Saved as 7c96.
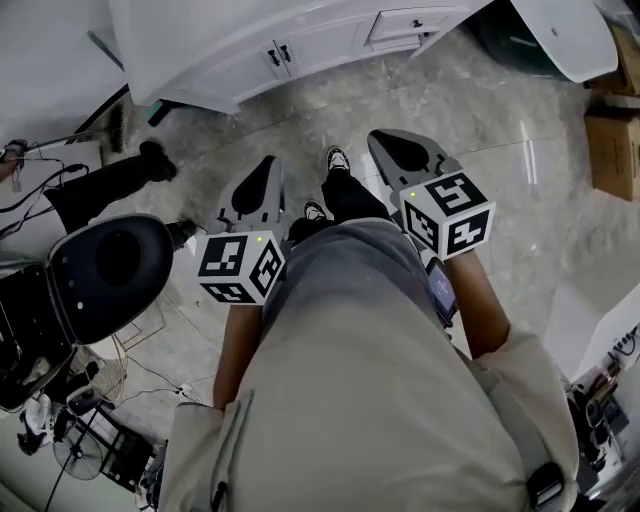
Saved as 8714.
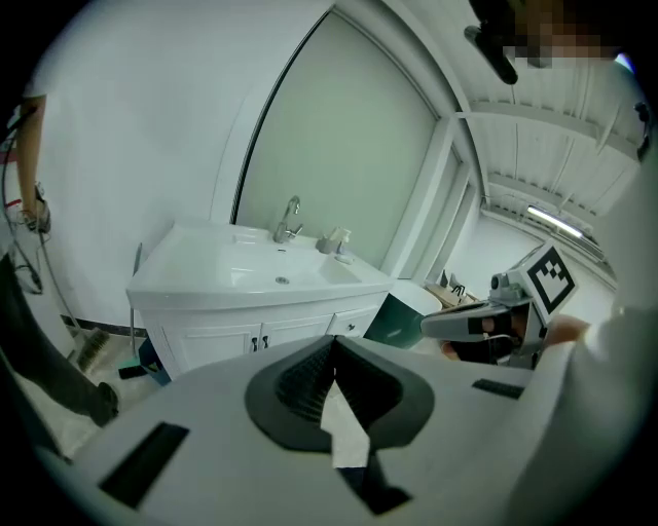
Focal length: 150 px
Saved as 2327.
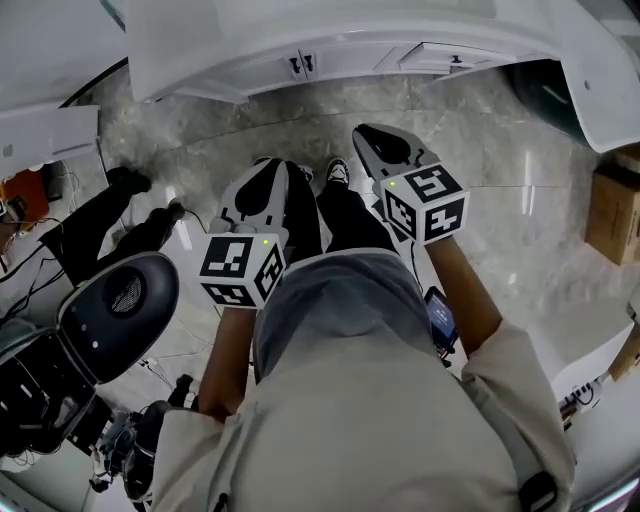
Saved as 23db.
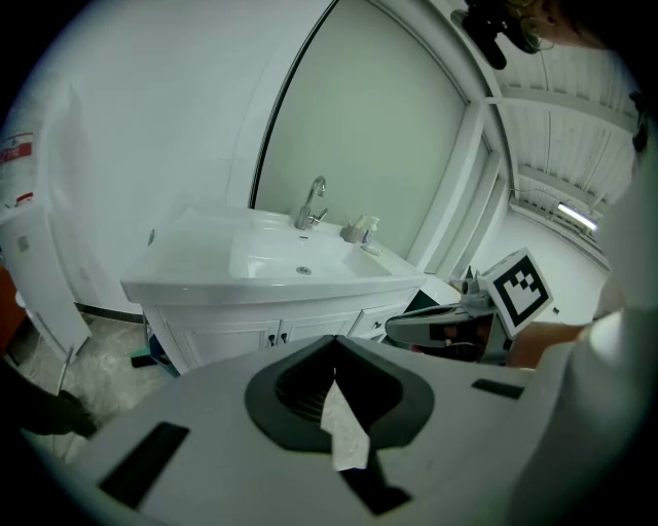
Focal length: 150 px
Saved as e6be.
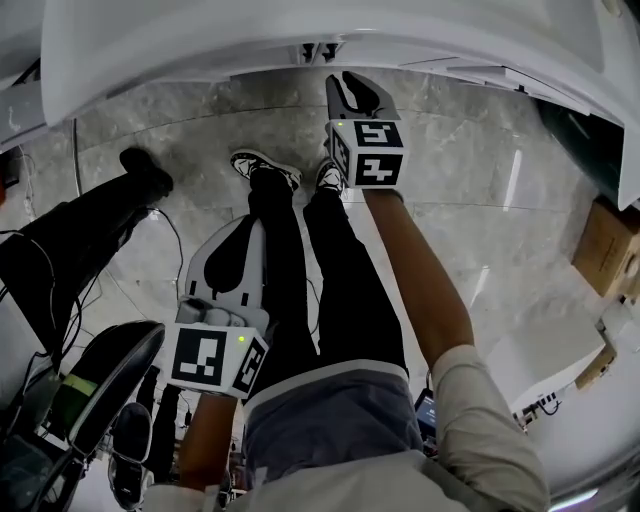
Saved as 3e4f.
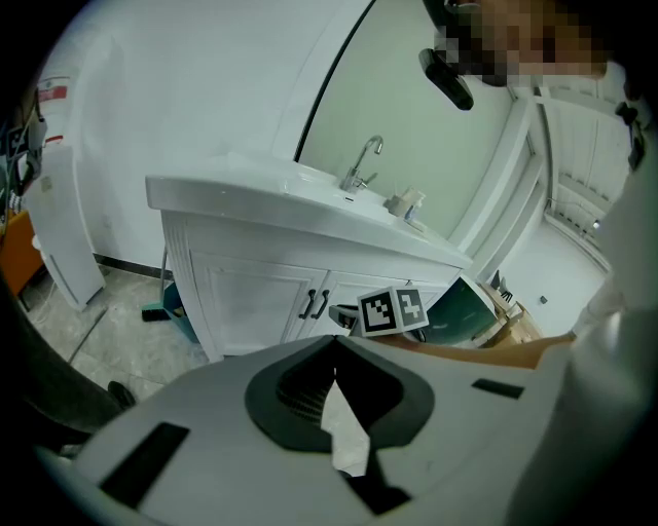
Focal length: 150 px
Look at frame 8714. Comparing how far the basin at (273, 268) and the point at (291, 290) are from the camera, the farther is the basin at (273, 268).
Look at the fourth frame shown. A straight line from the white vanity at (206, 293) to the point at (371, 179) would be 1097mm long.
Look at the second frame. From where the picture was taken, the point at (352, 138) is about 931mm away.
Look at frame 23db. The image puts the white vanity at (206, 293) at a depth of 234mm.
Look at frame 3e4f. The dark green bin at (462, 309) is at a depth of 792mm.
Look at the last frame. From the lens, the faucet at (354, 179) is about 633mm away.
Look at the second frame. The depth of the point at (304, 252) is 859mm.
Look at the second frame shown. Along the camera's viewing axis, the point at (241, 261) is 651mm out.
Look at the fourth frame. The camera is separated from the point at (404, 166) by 1036mm.
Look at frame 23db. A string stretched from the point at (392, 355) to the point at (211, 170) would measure 800mm.
